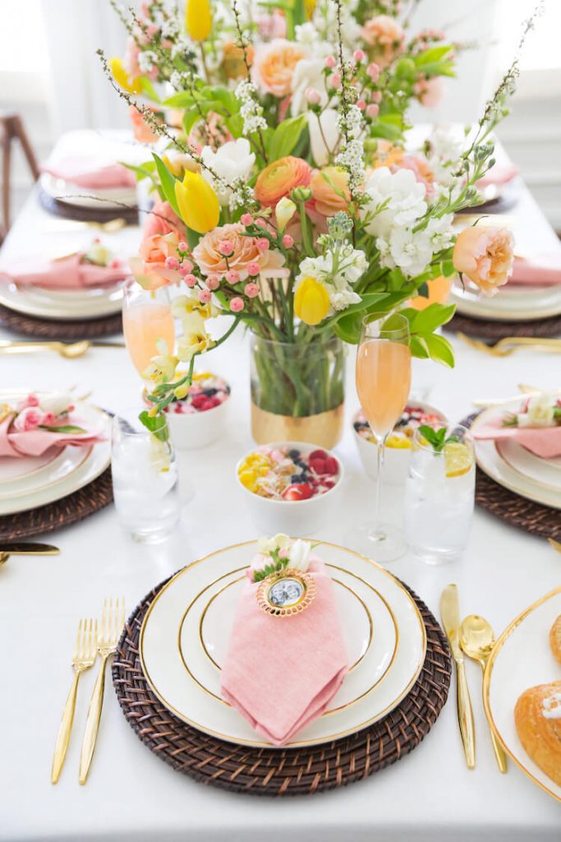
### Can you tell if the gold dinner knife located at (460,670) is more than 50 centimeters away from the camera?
Yep.

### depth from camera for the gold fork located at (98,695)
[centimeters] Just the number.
110.1

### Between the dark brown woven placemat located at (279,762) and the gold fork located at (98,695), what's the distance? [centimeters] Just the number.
18.2

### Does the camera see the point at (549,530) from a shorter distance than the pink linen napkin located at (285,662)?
Nope.

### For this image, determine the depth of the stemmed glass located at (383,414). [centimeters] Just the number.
123.7

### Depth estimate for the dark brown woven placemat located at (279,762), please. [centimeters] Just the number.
103.2

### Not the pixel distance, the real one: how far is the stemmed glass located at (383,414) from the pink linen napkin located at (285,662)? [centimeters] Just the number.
28.8

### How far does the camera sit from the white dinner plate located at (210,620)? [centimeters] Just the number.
115.7

